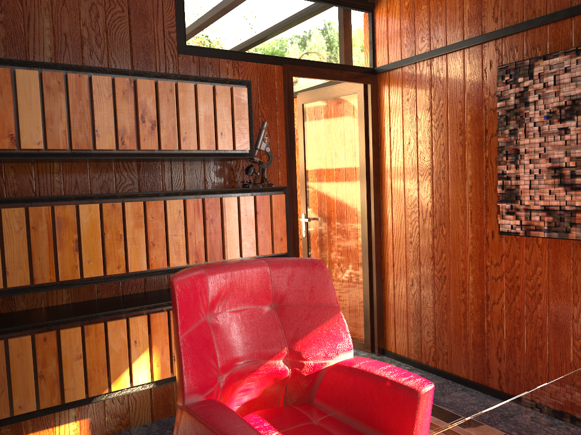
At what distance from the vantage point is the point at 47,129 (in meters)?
2.02

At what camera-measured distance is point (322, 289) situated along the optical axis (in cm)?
171

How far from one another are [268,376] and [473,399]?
1.57 meters

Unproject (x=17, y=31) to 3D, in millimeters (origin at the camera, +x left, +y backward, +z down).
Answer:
(1209, -2232, -827)

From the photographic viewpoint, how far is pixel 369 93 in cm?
338

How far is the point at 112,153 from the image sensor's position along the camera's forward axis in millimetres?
2192

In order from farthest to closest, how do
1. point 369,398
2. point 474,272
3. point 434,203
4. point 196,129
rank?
point 434,203, point 474,272, point 196,129, point 369,398

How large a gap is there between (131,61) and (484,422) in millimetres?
2212

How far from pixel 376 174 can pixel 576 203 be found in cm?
136

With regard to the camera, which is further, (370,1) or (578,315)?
(370,1)

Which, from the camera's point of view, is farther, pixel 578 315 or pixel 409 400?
pixel 578 315

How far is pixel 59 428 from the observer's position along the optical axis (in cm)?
239

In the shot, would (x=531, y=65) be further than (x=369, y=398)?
Yes

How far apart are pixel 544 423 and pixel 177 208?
5.55 feet

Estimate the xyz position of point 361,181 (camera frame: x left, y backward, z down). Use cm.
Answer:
(-49, -349, -25)

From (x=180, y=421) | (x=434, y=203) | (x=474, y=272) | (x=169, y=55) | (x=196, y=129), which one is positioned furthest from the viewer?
(x=434, y=203)

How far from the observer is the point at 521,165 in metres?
2.49

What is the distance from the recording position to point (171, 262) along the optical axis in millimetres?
2327

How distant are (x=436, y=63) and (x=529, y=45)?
580 millimetres

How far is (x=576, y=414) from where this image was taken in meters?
1.21

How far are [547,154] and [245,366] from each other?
174 centimetres

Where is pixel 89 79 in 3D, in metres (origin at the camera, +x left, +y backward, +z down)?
(0.85, -2.13, -0.59)

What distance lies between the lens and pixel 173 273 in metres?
2.35
